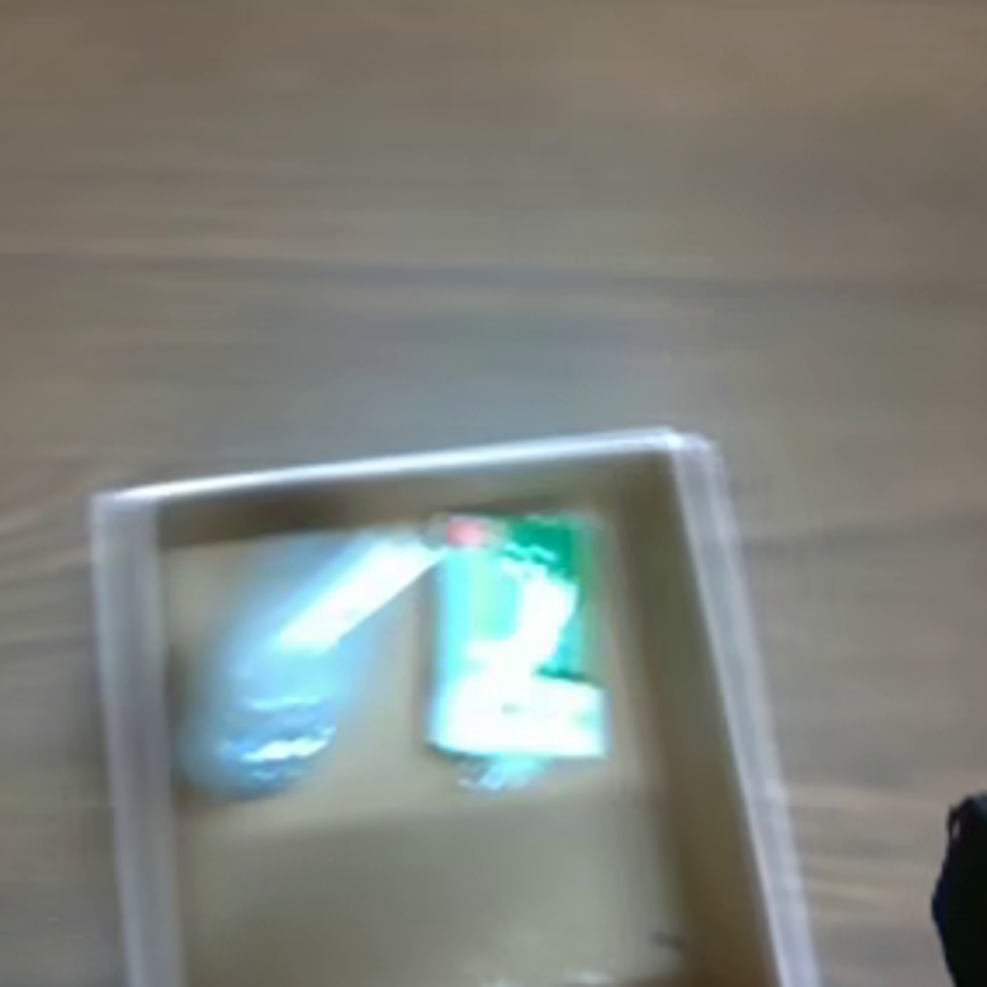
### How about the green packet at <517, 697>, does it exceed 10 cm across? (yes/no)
no

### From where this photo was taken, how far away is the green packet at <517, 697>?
Somewhere near 0.438 m.

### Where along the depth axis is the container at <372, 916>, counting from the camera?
The camera is 0.413 m from the container at <372, 916>.

